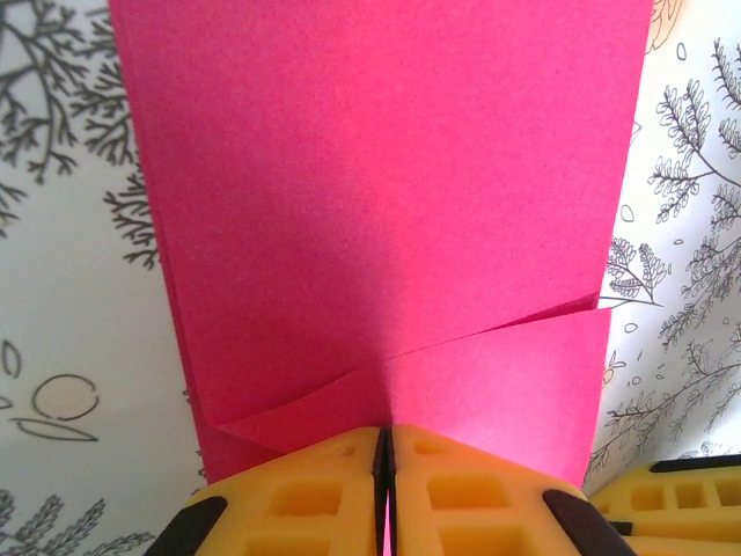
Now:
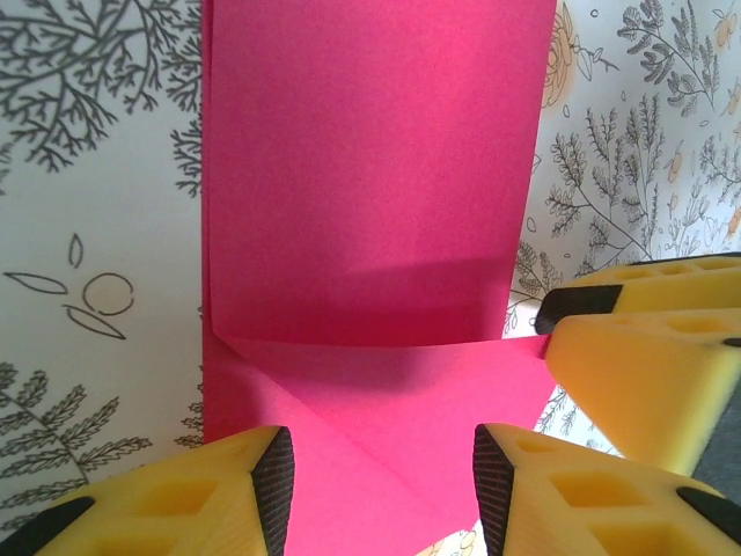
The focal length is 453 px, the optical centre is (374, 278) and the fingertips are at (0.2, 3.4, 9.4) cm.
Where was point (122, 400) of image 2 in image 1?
[108, 501]
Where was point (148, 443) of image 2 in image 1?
[150, 536]
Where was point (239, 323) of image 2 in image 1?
[236, 402]
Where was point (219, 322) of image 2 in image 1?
[212, 405]
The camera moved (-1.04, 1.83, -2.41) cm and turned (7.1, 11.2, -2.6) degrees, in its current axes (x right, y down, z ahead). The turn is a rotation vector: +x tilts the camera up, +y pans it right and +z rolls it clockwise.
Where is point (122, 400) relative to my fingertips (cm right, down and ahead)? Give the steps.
Same point in image 1: (108, 501)
Lens distortion: small
Corrected for the turn = (108, 501) rotated by (-7.1, -11.2, 2.6) degrees = (-73, 603)
Disparity in y = 603 - 400 = 203 px
Pixels from centre = 603 - 278 = 325 px
Depth = (focal length · move down - pixels from centre · move ahead) / disparity = (453 · 1.83 - 325 · (-2.41)) / 203 = (828.99 - (-783.25)) / 203 = 1612.24 / 203 = 7.9 cm
Right of the camera = (x - centre x) · depth / focal length = (122 - 374) · 7.9 / 453 = -4.4 cm
Down from the camera = (y - centre y) · depth / focal length = (400 - 278) · 7.9 / 453 = 2.1 cm
From the fingertips = (right, down, depth) - fingertips = (-4.4, 2.1, 7.9) - (0.2, 3.4, 9.4) = (-4.6, -1.3, -1.5) cm
Between the fingers? no
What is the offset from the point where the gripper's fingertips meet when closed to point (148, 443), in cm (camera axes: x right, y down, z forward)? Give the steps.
Same point in image 1: (150, 536)
Lens distortion: small
Corrected for the turn = (150, 536) rotated by (-7.1, -11.2, 2.6) degrees = (-19, 646)
Disparity in y = 646 - 443 = 203 px
Pixels from centre = 646 - 278 = 368 px
Depth = (focal length · move down - pixels from centre · move ahead) / disparity = (453 · 1.83 - 368 · (-2.41)) / 203 = (828.99 - (-886.88)) / 203 = 1715.87 / 203 = 8.5 cm
Right of the camera = (x - centre x) · depth / focal length = (148 - 374) · 8.5 / 453 = -4.2 cm
Down from the camera = (y - centre y) · depth / focal length = (443 - 278) · 8.5 / 453 = 3.1 cm
From the fingertips = (right, down, depth) - fingertips = (-4.2, 3.1, 8.5) - (0.2, 3.4, 9.4) = (-4.4, -0.3, -0.9) cm
Between the fingers? maybe
